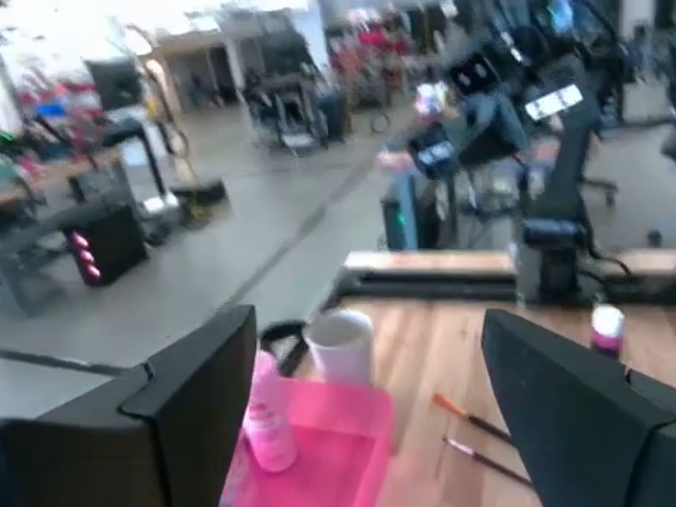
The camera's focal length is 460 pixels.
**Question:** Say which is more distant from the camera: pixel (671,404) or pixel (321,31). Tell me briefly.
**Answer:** Probably pixel (321,31).

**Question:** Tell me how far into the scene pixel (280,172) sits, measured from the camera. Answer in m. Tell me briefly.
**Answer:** Roughly 5.46 m.

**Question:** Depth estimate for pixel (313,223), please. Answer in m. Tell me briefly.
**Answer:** 3.93 m, roughly.

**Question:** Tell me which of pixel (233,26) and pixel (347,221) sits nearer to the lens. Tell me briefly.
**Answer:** pixel (347,221)

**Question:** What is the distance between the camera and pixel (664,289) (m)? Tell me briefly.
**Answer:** About 0.66 m from the camera.

